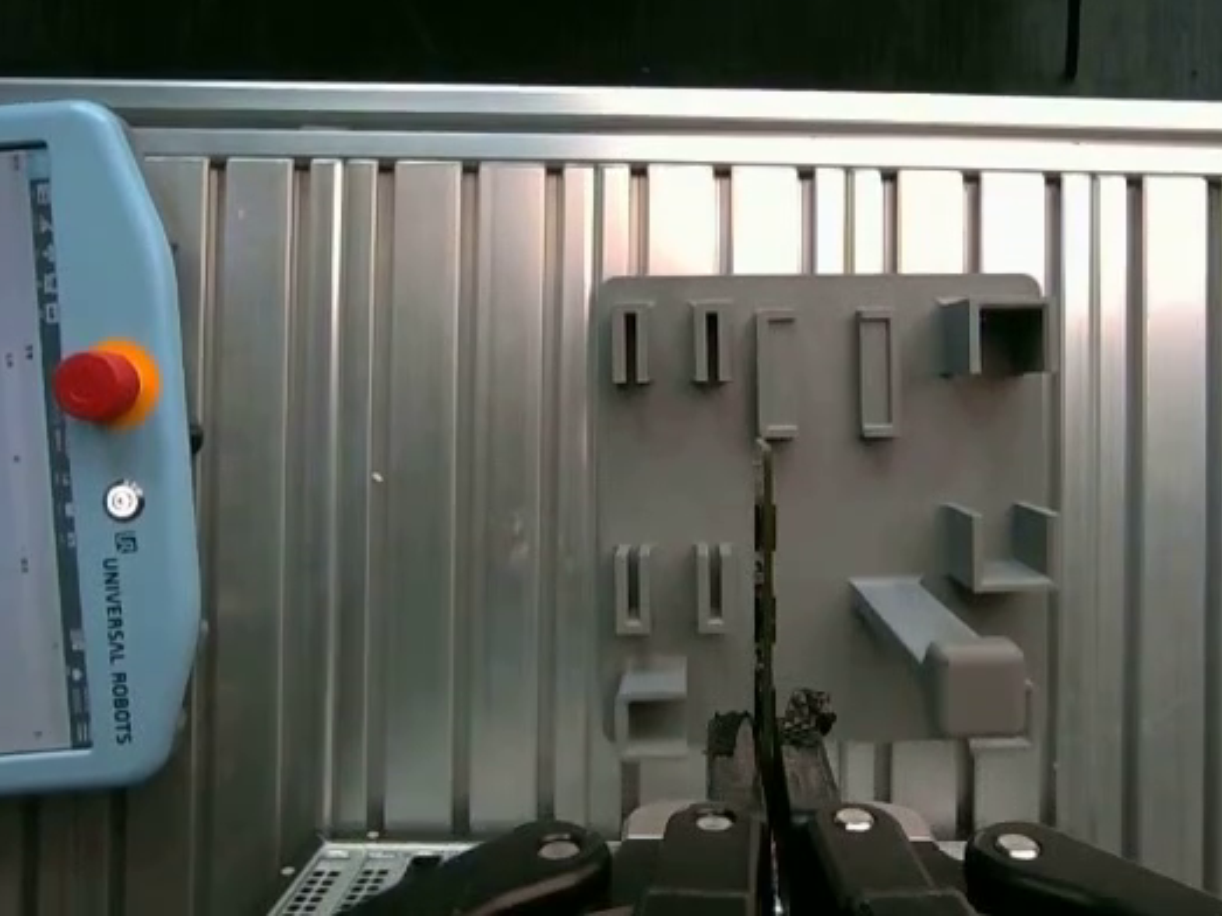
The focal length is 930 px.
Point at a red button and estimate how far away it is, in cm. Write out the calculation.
Pixel: (96, 386)
Endpoints: (96, 351), (96, 421)
Size in the image = 421 − 351 = 70 px
Actual size ≈ 2.8 cm
Depth = focal length × actual size / size in the image = 930 × 2.8 / 70 = 37.2 cm
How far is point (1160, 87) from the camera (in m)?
1.284
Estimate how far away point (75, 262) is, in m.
0.388
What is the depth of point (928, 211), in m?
0.441
